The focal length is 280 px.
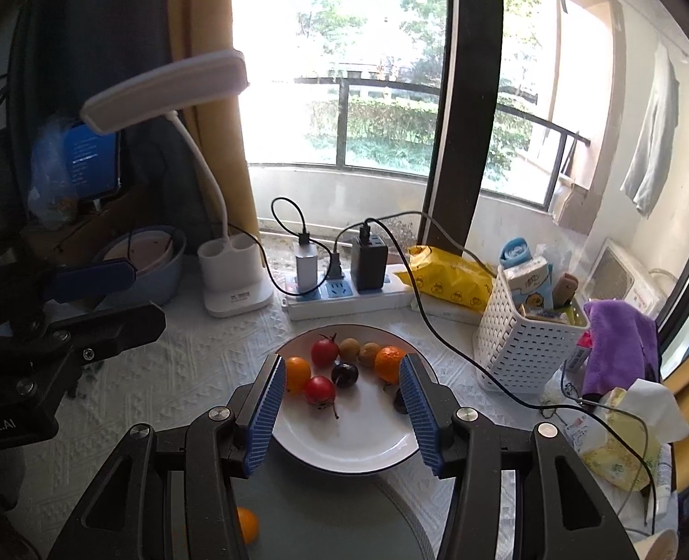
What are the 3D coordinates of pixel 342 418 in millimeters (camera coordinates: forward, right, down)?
(253, -2, 135)

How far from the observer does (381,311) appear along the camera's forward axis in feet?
1.282

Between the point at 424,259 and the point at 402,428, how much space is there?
0.226 metres

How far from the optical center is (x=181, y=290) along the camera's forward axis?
39.5cm

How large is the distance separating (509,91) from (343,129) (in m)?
1.708

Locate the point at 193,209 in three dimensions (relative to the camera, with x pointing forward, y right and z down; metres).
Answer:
(0.394, -0.239, -0.113)

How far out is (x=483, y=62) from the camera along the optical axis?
0.851ft

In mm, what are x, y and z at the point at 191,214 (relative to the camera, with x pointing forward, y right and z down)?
(401, -246, -107)

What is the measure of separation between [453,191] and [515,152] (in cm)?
175.5

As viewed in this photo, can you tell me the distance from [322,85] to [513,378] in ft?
1.750

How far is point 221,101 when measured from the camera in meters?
0.270

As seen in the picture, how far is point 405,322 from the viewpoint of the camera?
37.5cm

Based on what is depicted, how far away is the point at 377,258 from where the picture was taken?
1.177 ft

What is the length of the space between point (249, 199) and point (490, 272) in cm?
35.8

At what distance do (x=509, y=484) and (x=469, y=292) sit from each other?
245 mm

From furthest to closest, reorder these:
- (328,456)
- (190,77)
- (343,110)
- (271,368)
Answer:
1. (343,110)
2. (328,456)
3. (190,77)
4. (271,368)

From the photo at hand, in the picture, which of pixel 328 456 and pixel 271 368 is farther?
pixel 328 456

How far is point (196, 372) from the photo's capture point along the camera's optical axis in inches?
11.25

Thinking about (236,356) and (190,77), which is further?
(236,356)

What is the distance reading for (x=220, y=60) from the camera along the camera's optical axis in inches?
5.68

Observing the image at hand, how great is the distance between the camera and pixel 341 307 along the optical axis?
0.374 meters

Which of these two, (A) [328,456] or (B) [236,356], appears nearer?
(A) [328,456]

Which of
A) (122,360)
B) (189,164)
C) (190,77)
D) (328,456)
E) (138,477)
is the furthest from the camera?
(189,164)
